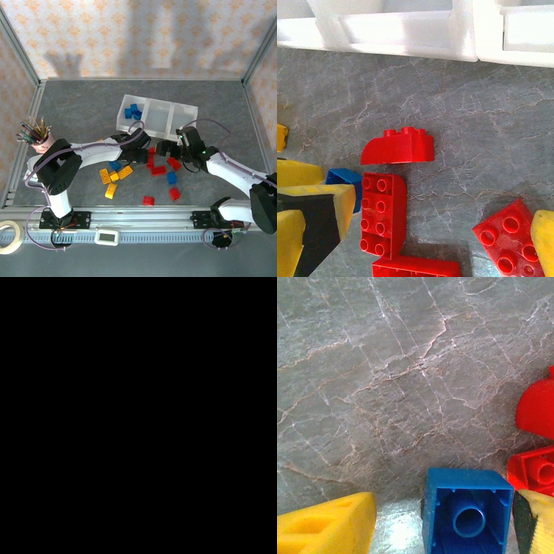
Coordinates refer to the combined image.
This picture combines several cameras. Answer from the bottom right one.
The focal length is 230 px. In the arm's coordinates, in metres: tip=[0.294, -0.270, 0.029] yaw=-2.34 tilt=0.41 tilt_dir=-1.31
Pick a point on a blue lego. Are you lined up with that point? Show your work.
Blue lego: pixel (467, 515)
Where the gripper would land: (442, 502)
Error right in the picture ≈ 0.010 m
Error up in the picture ≈ -0.008 m
Picture right, in the arm's axes = (cos(yaw), sin(yaw)) = (cos(-2.34), sin(-2.34)) = (-0.696, -0.718)
Picture up, in the arm's axes = (-sin(yaw), cos(yaw)) = (0.718, -0.696)
Move = error right · picture right + error up · picture up = 0.010 · (-0.696, -0.718) + (-0.008) · (0.718, -0.696) = (-0.013, -0.002) m
New position = tip + move = (0.294, -0.270) + (-0.013, -0.002) = (0.281, -0.272) m
Distance to move = √((-0.013)² + (-0.002)²) = 0.013 m
Lined up (within 0.02 m)? 0.013 < 0.02, so yes
